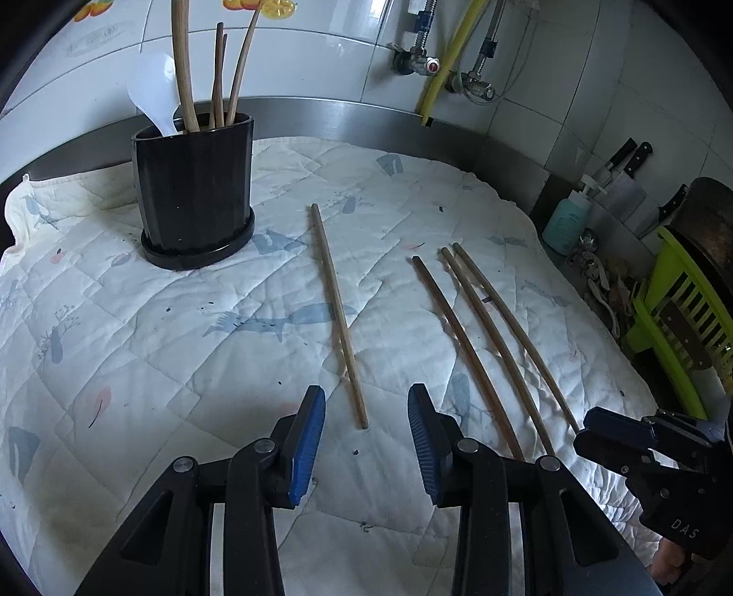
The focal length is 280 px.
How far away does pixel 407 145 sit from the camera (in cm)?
41.7

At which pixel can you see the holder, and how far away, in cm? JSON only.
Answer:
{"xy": [194, 188], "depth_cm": 15.6}

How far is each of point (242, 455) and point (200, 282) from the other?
16.1 cm

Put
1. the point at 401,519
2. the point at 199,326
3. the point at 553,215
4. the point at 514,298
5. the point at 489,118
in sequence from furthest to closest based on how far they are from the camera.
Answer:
the point at 489,118 → the point at 553,215 → the point at 514,298 → the point at 199,326 → the point at 401,519

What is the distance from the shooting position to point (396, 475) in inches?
5.13

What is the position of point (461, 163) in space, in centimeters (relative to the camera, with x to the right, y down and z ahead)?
(19.9, -32.7, 50.7)

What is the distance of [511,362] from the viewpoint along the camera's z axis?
0.636 ft

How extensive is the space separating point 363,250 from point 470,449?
21.2 cm

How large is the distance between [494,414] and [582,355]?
163 millimetres

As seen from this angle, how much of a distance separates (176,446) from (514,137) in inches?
27.55

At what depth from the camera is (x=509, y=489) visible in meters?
0.063

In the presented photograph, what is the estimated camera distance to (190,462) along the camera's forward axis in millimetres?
65

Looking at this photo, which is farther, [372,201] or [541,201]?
[541,201]

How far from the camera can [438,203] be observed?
37.8 centimetres

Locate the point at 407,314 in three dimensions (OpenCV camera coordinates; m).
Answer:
(0.030, -0.003, 0.211)

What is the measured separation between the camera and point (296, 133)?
1.058ft

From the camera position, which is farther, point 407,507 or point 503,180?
point 503,180

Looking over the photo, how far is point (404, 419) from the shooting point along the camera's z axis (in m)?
0.154
